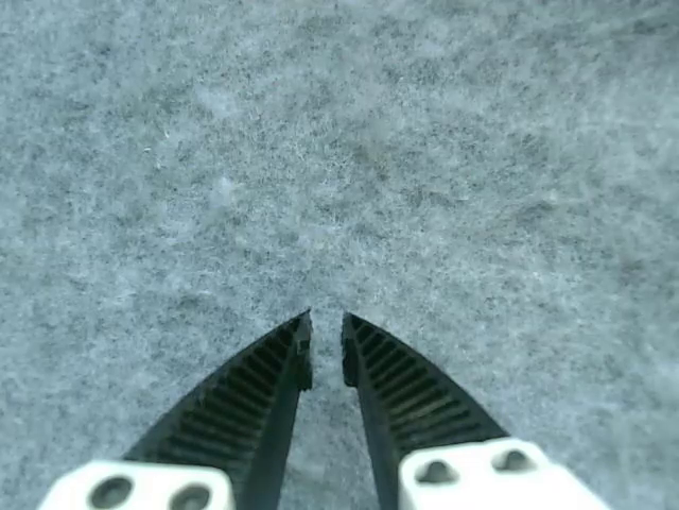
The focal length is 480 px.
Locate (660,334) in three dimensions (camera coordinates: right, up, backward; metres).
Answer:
(0.084, -0.020, -0.125)

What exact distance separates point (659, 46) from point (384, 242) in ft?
0.296

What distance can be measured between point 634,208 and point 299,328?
94 millimetres

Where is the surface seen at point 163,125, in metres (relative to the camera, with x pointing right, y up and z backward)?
(-0.052, 0.039, -0.143)

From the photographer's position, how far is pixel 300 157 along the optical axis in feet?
0.454

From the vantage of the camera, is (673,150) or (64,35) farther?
(64,35)

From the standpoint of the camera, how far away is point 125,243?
142mm

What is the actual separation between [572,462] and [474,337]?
0.130ft

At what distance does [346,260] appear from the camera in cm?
13.5

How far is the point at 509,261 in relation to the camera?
0.430 feet

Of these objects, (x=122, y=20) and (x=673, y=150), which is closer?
(x=673, y=150)

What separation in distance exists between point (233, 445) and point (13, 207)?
0.374 ft

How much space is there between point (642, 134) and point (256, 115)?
0.106m

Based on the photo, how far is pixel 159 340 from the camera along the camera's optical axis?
0.452ft

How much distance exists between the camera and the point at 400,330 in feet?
0.433

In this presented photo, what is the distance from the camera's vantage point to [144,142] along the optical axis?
143 millimetres

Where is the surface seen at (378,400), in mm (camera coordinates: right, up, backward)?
(8, -28, -94)

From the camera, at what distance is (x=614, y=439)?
0.124 meters

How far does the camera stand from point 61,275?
0.470 feet

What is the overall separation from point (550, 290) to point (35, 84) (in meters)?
0.165
